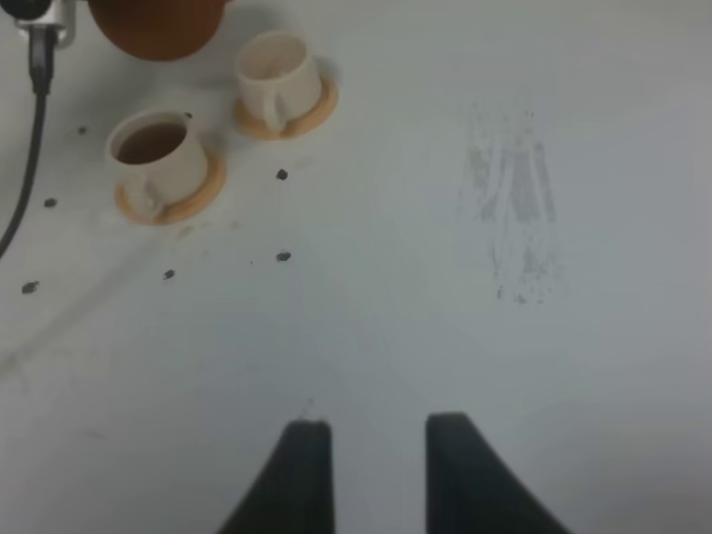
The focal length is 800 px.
From the lens, point (x=143, y=313) is about 0.474 m away.
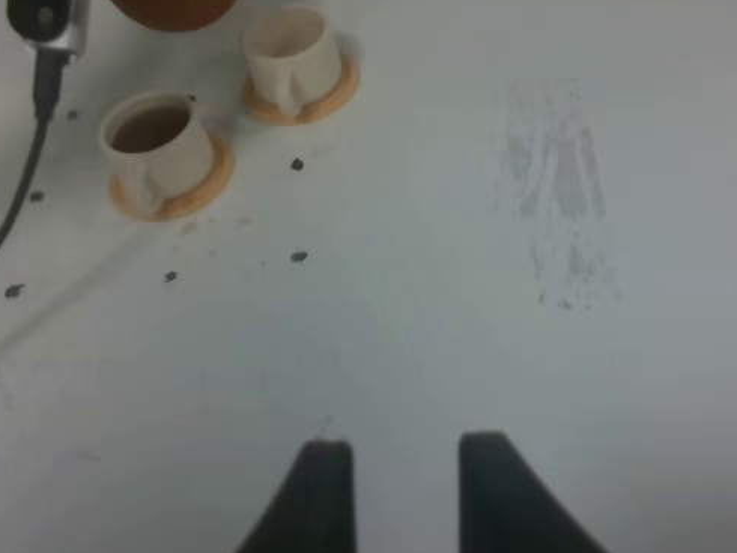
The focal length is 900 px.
From the lens, point (x=316, y=93) is about 0.550 m away.
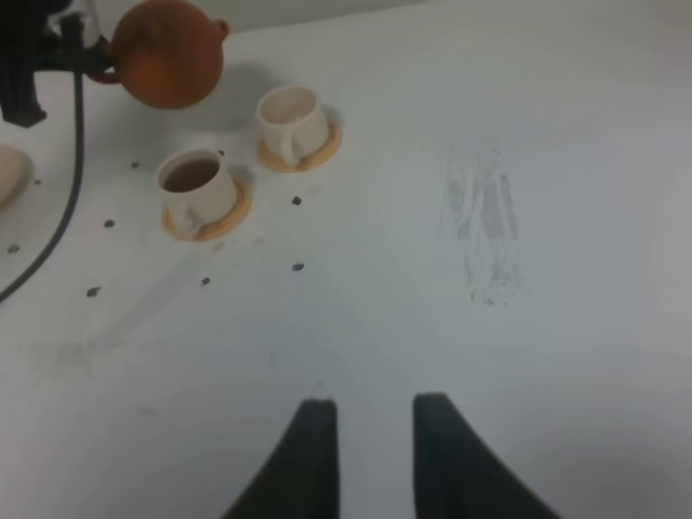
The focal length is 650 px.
From the lens, point (x=145, y=29) is about 0.450 m away.
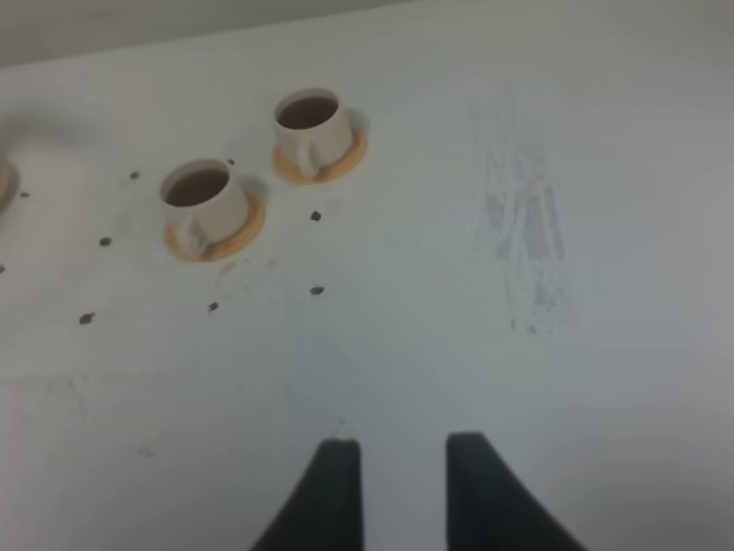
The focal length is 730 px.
From the lens, point (x=684, y=282) is about 0.435 m away.
